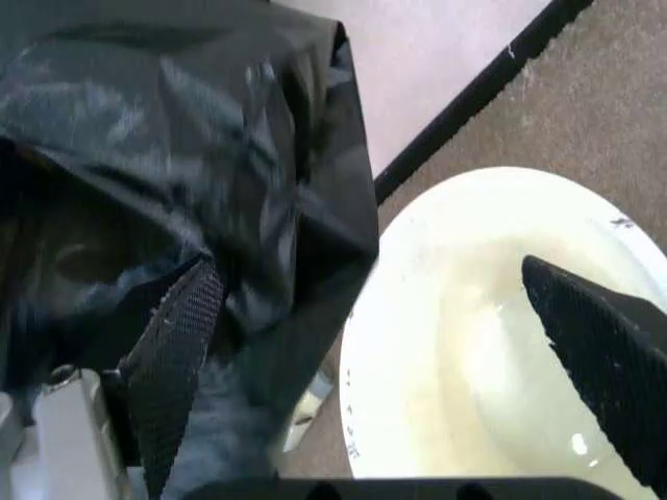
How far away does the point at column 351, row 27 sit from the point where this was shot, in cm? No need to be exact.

About 42 cm.

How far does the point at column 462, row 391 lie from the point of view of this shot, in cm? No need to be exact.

About 38 cm.

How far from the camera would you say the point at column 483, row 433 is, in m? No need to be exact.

About 0.37 m.

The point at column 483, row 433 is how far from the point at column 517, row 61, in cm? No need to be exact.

About 40 cm.

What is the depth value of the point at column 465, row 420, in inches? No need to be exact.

About 14 in.

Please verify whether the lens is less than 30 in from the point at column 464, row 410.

Yes.

